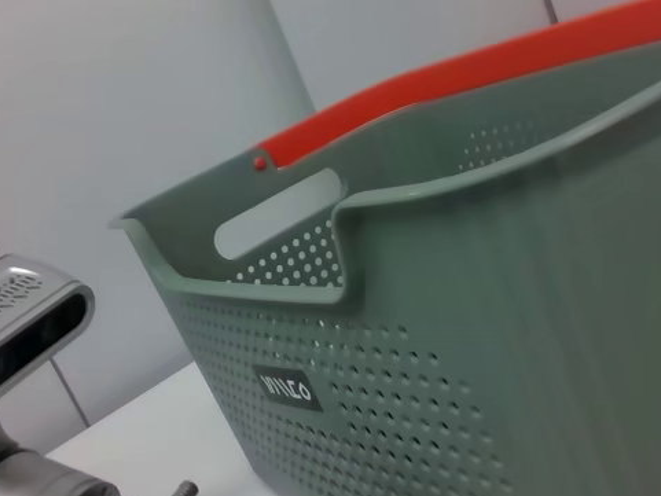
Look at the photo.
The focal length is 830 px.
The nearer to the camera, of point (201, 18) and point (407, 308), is point (407, 308).
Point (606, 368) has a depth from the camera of 10.3 inches.
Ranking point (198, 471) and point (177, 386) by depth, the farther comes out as point (177, 386).
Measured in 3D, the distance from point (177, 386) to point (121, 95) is 11.6 inches.
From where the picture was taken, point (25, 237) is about 31.7 inches away.
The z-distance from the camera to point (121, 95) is 32.9 inches.
